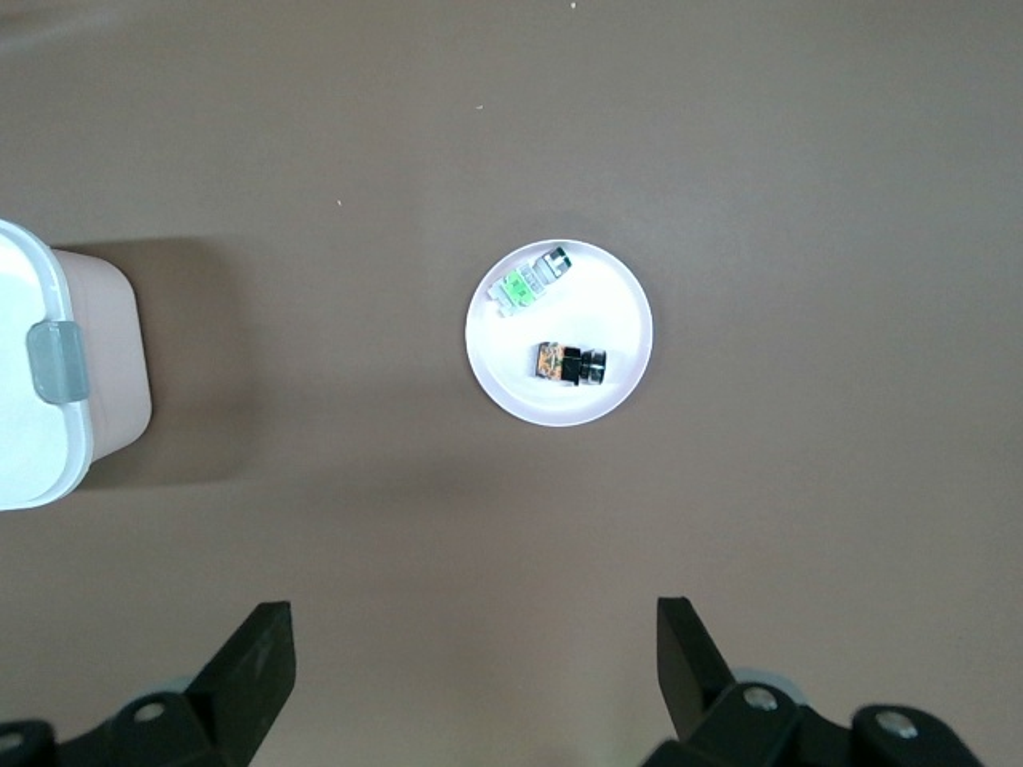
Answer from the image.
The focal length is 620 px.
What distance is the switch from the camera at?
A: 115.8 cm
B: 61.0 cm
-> B
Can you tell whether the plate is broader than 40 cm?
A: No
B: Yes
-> A
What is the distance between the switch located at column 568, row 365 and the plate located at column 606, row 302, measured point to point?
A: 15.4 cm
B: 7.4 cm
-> B
